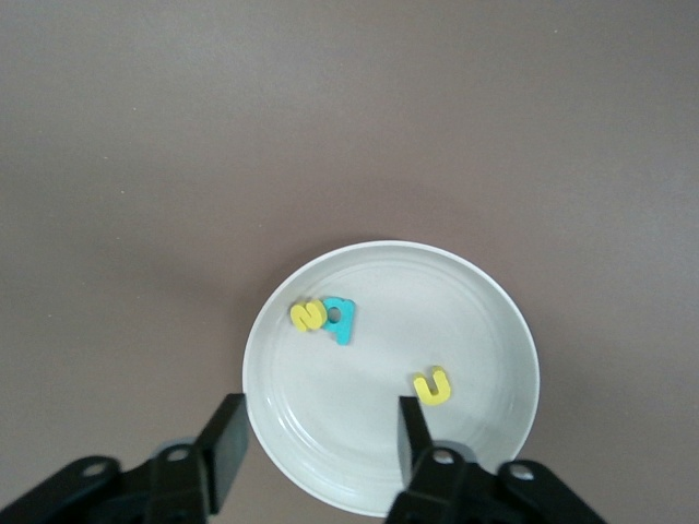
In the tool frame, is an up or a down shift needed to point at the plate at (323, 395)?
down
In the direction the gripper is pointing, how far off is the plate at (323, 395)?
140 millimetres
